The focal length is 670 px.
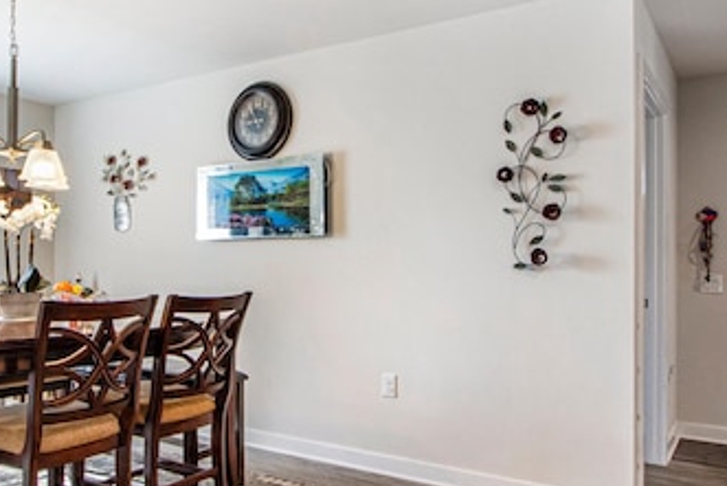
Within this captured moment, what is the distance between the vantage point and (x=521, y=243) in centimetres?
331

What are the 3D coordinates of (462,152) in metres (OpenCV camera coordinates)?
(0.48, -0.45, 3.46)

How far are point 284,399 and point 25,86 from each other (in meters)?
2.87

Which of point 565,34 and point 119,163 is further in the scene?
point 119,163

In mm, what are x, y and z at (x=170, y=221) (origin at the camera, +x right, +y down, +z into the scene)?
(-1318, -148, 4437)

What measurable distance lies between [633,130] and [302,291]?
192 cm

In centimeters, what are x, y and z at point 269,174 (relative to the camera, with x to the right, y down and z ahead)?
(-58, -41, 401)

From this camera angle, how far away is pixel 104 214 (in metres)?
4.79

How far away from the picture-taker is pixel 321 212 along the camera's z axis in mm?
3819

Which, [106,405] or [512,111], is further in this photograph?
[512,111]

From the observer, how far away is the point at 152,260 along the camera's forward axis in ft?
14.8

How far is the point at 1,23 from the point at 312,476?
2875 millimetres

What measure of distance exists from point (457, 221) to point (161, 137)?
2.21 metres

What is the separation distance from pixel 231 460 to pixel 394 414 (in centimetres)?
99

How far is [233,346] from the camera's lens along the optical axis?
2.72 metres

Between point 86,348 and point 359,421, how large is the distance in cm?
199

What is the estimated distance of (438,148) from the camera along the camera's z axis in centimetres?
353

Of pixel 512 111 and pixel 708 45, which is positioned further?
pixel 708 45

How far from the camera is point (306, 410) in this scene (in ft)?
12.8

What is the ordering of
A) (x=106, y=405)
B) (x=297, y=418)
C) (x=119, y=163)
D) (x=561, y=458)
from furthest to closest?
1. (x=119, y=163)
2. (x=297, y=418)
3. (x=561, y=458)
4. (x=106, y=405)

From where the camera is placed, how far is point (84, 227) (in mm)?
4891

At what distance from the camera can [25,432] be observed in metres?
1.97

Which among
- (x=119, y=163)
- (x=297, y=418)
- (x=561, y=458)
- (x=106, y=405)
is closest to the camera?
(x=106, y=405)
